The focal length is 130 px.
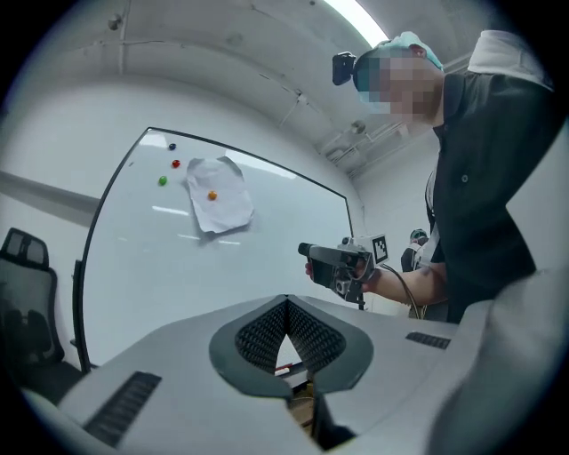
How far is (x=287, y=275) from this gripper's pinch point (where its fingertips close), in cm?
42.0

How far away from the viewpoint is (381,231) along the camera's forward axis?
1899mm

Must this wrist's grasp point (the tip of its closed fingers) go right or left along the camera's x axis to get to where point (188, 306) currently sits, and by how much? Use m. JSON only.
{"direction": "left", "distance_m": 0.286}

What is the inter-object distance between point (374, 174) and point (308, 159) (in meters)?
1.38

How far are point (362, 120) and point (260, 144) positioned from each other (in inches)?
53.72

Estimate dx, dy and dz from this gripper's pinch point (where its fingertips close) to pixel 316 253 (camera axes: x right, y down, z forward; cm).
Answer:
(4.7, -0.7, 11.8)

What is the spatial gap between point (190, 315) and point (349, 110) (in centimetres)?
239.3

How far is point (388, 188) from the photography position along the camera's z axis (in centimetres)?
188.6

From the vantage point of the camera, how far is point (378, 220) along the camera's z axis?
1984 mm

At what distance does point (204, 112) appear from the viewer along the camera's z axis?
3.106ft

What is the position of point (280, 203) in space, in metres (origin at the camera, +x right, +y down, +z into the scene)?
(-0.017, -0.106, 0.598)

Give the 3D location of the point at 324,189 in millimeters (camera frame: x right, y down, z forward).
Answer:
(255, -242, 824)

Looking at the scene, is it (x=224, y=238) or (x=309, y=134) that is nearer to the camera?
(x=224, y=238)

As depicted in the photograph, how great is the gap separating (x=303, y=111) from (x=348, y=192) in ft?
4.73

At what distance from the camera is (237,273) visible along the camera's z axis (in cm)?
41.4

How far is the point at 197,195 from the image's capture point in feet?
1.38

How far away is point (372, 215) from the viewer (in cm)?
208.3

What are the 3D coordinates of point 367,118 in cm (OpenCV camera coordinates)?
(115.6, -151.5, 137.9)

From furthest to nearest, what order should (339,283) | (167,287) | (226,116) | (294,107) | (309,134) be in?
(309,134) → (294,107) → (226,116) → (167,287) → (339,283)

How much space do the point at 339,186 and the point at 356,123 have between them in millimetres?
954

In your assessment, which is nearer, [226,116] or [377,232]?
[226,116]

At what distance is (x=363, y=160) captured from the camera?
2098 millimetres

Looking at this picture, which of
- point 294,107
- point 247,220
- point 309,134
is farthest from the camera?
point 309,134

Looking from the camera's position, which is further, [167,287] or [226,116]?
[226,116]

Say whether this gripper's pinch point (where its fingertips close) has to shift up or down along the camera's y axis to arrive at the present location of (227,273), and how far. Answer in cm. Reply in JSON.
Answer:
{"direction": "down", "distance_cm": 9.4}

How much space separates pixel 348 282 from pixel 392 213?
7.343ft

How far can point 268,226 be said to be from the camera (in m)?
0.53
